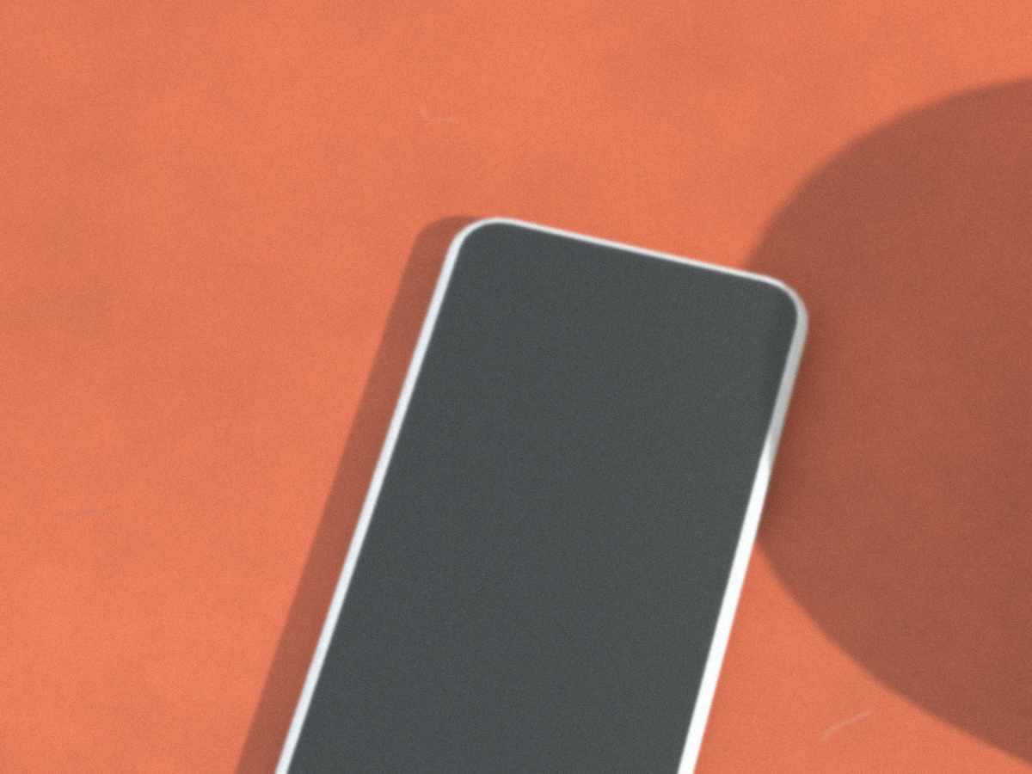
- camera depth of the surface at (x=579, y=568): 68.5 centimeters
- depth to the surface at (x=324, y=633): 67.7 centimeters
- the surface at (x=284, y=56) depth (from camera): 75.9 centimeters
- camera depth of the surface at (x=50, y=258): 73.0 centimeters
